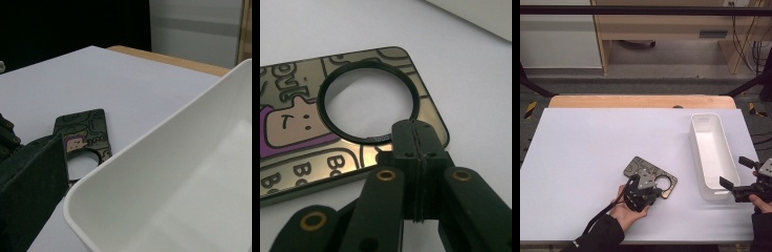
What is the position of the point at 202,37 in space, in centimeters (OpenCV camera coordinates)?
(52.2, -60.9, 150.5)

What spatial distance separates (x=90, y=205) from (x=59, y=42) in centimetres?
126.0

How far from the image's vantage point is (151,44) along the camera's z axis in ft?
5.99

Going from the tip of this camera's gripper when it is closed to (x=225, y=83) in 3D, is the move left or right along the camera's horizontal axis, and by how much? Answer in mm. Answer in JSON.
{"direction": "right", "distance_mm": 83}

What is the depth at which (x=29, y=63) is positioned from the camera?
3.952 feet

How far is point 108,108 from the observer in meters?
0.41

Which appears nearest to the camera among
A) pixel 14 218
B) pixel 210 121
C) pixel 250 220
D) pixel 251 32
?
pixel 14 218

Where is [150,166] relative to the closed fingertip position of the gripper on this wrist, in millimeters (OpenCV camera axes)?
(-4, 27, 75)

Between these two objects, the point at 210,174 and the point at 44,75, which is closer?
the point at 210,174

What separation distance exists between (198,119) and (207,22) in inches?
57.53

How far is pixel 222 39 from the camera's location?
1.42m

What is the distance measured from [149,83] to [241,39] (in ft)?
3.88

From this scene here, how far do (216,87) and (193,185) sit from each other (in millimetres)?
105

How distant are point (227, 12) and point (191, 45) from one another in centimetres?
32.9

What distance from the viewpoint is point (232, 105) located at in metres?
0.27

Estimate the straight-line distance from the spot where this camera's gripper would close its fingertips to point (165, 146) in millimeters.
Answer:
83

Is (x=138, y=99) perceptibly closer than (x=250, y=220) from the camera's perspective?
No

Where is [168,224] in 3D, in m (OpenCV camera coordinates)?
(0.039, 0.090, 0.206)

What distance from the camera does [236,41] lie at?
1.36 metres

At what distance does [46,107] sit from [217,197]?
0.34m

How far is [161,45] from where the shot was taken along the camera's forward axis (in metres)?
1.77

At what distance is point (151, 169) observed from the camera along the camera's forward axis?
0.19 meters

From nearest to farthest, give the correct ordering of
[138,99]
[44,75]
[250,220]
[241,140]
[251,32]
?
1. [250,220]
2. [241,140]
3. [138,99]
4. [44,75]
5. [251,32]

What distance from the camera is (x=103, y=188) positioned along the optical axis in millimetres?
155

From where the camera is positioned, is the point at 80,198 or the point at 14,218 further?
the point at 80,198

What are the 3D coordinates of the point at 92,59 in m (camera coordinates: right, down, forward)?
(-0.090, -0.188, 0.659)

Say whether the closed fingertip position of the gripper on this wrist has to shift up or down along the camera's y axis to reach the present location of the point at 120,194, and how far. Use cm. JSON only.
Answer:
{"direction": "down", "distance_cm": 4.4}
